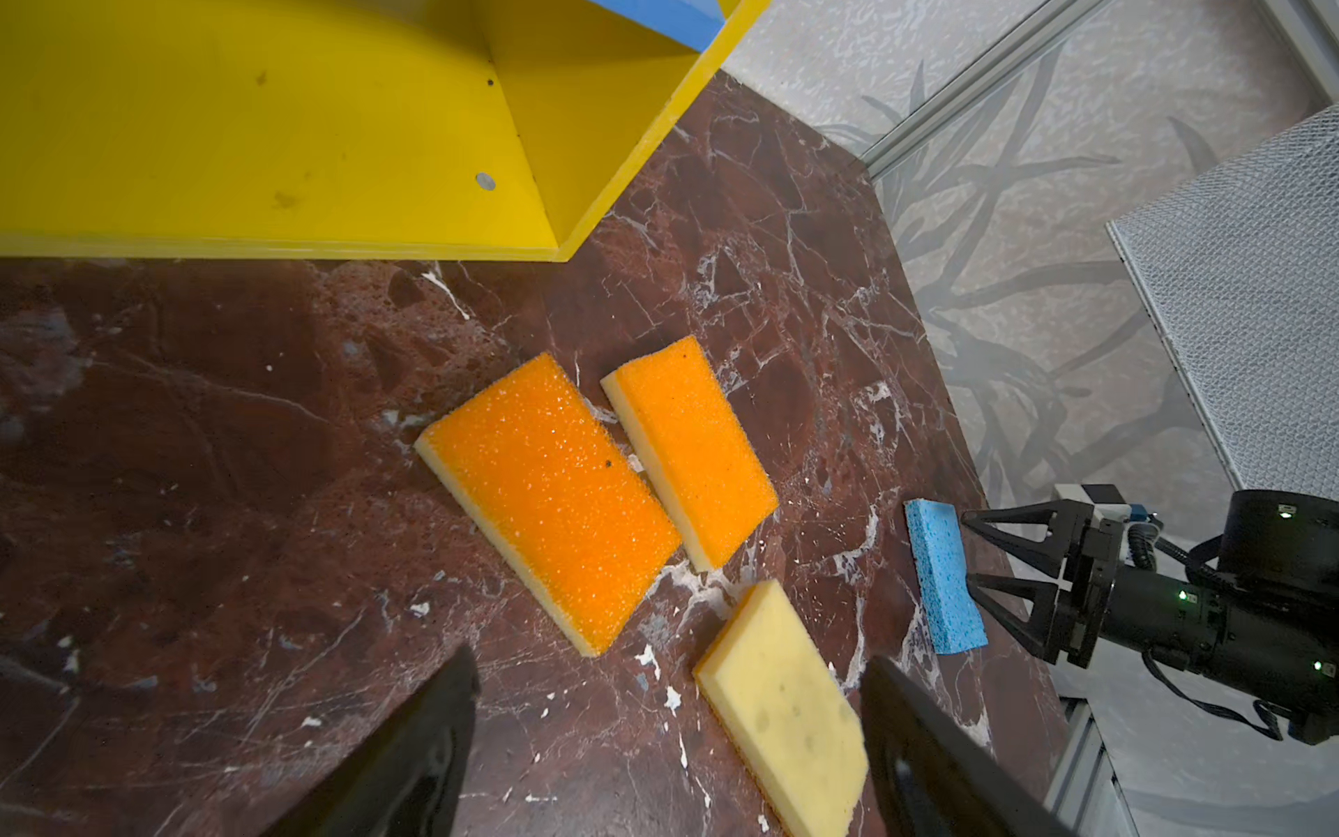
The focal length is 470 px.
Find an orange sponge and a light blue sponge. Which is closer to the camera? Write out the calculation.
Orange sponge: pixel (532, 466), depth ≈ 20.4 cm
Light blue sponge: pixel (932, 518), depth ≈ 43.4 cm
Depths: 20.4 < 43.4
Answer: orange sponge
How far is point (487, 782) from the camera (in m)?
0.177
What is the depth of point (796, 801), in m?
0.235
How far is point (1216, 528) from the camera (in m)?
0.483
